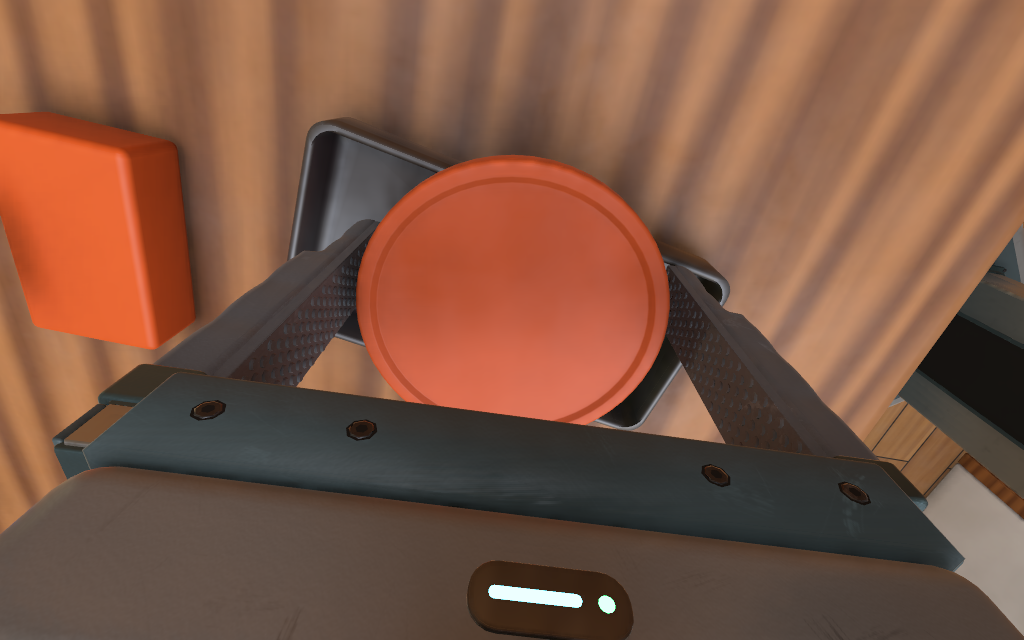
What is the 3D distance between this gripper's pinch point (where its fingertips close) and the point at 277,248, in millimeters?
133

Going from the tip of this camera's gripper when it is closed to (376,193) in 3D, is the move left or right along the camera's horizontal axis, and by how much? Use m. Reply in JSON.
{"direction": "left", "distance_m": 0.071}

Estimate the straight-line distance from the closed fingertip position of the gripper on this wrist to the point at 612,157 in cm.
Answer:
6.8

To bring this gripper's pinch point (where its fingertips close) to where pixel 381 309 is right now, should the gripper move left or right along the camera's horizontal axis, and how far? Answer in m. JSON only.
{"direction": "left", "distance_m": 0.051}

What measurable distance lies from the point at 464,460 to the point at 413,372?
103mm

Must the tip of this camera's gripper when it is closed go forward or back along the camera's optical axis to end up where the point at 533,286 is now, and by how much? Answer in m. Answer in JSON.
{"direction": "back", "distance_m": 0.056}

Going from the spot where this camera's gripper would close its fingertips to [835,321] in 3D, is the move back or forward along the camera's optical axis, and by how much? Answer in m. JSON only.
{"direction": "forward", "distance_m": 0.042}

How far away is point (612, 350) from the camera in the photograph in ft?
0.531

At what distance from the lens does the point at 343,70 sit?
19.7cm

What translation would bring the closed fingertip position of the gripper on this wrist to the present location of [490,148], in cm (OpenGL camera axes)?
(-1.5, 5.7, -0.4)

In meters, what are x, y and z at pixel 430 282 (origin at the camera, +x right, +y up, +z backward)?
(-0.027, 0.013, -0.151)

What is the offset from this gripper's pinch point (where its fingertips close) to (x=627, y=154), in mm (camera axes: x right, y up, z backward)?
(49, 54, -4)

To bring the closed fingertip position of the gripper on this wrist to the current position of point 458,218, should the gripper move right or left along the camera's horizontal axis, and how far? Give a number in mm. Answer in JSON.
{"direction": "left", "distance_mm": 22}

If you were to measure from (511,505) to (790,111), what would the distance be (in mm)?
221

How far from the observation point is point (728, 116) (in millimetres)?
202

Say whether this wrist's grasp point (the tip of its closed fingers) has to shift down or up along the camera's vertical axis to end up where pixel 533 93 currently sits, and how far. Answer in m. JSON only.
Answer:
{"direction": "up", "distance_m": 0.077}

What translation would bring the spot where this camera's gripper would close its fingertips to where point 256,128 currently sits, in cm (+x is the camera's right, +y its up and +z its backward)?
(-12.5, 6.5, -0.2)

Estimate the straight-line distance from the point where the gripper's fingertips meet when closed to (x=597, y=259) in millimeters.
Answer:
65

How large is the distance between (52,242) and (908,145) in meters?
0.391

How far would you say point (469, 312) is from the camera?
0.512 ft
